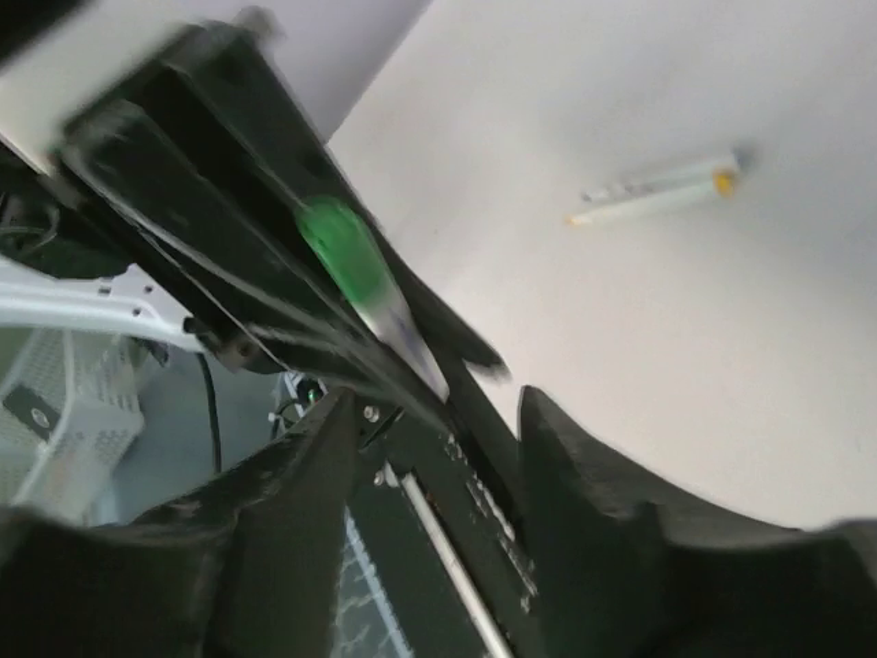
Please estimate the fingertips' distance from the green-ended pen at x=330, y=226. No need to be exact. Spell it out. -> forty-nine millimetres
